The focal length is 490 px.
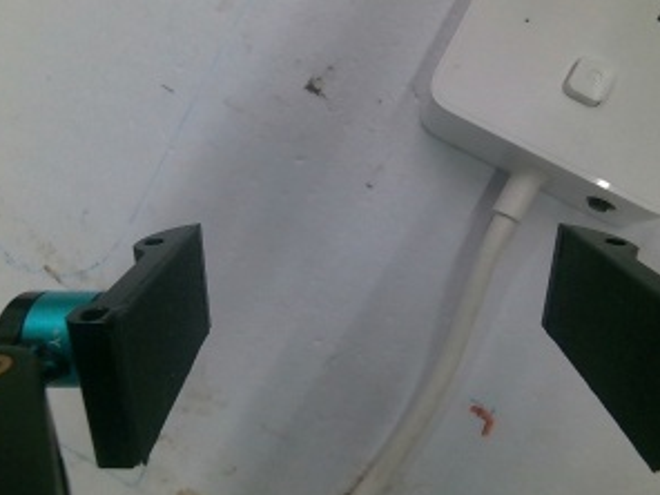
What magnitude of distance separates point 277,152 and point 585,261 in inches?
4.71

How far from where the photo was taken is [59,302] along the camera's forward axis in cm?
8.2

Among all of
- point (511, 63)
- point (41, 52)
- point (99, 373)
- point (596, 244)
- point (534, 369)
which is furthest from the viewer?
point (41, 52)

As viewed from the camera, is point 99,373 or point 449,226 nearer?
point 99,373

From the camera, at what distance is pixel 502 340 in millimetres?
172

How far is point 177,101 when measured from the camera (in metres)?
0.190

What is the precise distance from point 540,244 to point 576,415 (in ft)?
0.202

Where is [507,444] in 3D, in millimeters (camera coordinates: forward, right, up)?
(170, 63, -70)

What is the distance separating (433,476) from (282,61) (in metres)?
0.164

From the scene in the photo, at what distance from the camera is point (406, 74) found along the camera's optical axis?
0.180m

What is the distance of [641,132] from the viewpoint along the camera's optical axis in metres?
0.142

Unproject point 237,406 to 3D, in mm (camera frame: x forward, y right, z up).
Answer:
(182, -35, -60)

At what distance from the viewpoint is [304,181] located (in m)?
0.183

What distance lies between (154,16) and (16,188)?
8.9cm

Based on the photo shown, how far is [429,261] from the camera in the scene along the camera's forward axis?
0.176 m

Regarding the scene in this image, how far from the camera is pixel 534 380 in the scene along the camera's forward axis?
6.69 inches

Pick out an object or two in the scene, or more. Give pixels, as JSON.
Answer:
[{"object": "cord", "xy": [469, 306]}]
